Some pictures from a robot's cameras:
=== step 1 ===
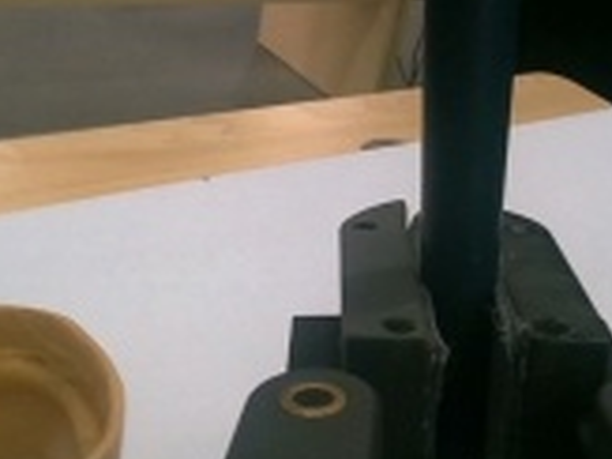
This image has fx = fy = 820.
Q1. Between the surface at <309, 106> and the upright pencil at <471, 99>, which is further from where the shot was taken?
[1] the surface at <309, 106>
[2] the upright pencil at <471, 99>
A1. 1

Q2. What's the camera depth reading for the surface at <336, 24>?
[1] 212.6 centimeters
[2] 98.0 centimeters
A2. 1

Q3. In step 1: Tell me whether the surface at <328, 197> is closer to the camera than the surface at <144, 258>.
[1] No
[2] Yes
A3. 1

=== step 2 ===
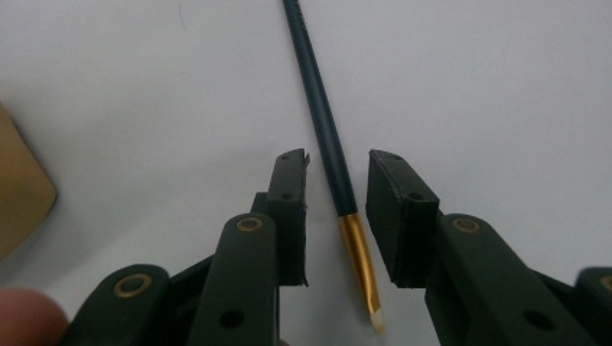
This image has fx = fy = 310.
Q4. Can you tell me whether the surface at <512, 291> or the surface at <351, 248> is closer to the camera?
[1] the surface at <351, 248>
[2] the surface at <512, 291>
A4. 2

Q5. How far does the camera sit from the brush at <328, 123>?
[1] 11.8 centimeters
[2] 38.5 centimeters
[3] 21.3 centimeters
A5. 1

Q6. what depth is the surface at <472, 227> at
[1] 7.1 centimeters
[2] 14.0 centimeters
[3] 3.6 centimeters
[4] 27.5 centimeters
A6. 1

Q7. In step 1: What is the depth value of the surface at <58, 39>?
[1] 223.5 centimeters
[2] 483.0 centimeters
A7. 1

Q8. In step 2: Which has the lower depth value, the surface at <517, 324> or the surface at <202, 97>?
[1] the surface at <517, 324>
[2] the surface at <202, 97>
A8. 1

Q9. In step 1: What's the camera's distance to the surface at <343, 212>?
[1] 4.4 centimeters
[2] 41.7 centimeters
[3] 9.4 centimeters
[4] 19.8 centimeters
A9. 2

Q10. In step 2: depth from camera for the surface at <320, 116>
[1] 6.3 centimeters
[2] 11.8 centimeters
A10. 2

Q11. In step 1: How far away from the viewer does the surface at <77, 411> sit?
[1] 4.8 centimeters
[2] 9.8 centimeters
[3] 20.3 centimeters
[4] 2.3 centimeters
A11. 3

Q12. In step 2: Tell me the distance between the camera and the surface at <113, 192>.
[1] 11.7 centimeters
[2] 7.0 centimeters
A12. 1

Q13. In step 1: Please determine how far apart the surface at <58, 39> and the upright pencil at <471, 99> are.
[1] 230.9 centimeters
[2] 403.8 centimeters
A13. 1

